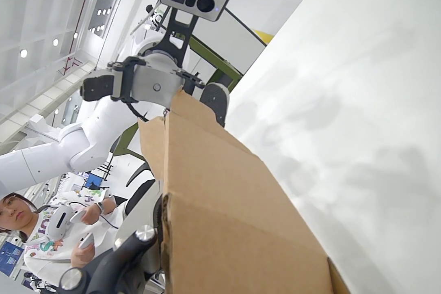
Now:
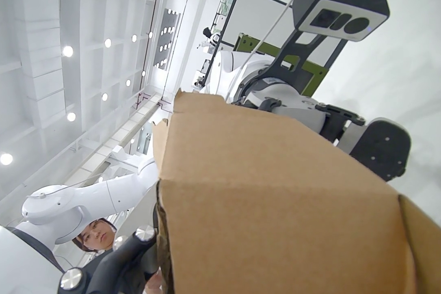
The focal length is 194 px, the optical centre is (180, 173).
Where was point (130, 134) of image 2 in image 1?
[54, 103]
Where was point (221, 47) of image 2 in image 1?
[163, 31]
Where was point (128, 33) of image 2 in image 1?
out of view
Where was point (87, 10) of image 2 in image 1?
out of view
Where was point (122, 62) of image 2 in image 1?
[49, 16]
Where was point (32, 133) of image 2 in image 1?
out of view
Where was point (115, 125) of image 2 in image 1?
[34, 89]
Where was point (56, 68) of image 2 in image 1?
out of view
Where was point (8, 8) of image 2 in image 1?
out of view
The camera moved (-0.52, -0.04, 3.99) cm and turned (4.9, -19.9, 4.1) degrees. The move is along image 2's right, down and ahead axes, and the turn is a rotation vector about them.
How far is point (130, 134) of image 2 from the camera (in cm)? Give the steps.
In image 1: (54, 103)
Lens distortion: small
Without the rotation = (54, 103) rotated by (-4.9, 19.9, -4.1) degrees = (133, 135)
Shift in x = 133 - 130 = 3 px, too small to triangulate
Estimated depth ~ 583.1 cm
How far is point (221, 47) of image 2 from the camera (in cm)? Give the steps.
In image 1: (163, 31)
Lens distortion: small
Without the rotation = (163, 31) rotated by (-4.9, 19.9, -4.1) degrees = (221, 52)
Shift in y = 52 - 47 = 5 px, too small to triangulate
Estimated depth ~ 125.6 cm
